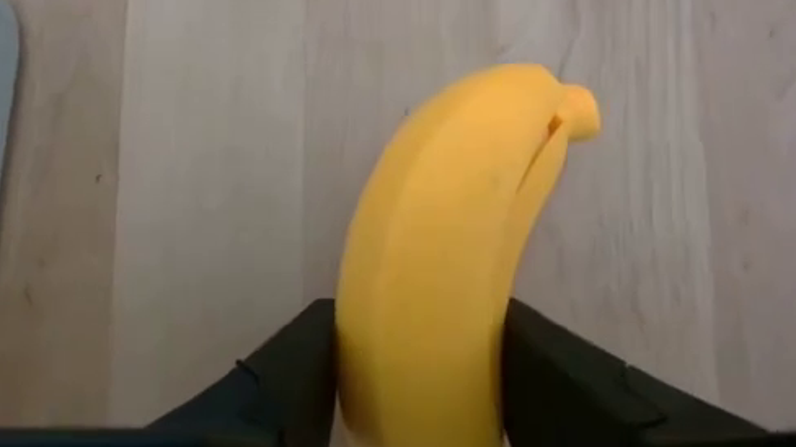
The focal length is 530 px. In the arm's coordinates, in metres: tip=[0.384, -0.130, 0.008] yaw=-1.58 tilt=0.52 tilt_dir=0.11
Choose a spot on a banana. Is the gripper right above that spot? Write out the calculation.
Banana: pixel (473, 159)
Where the gripper would land: (412, 317)
Gap right in the picture ~ 0.010 m
Gap up in the picture ~ 0.026 m
Picture right, in the arm's axes = (cos(yaw), sin(yaw)) = (cos(-1.58), sin(-1.58)) = (-0.009, -1.000)
Picture up, in the arm's axes = (-sin(yaw), cos(yaw)) = (1.000, -0.009)
Move = gap right * picture right + gap up * picture up = 0.010 * (-0.009, -1.000) + 0.026 * (1.000, -0.009) = (0.026, -0.010) m
Goal = tip + move = (0.384, -0.130) + (0.026, -0.010) = (0.410, -0.140) m
Length of the move = sqrt(0.026**2 + (-0.010)**2) = 0.028 m
Lined up (within 0.02 m)? 0.028 >= 0.02, so no
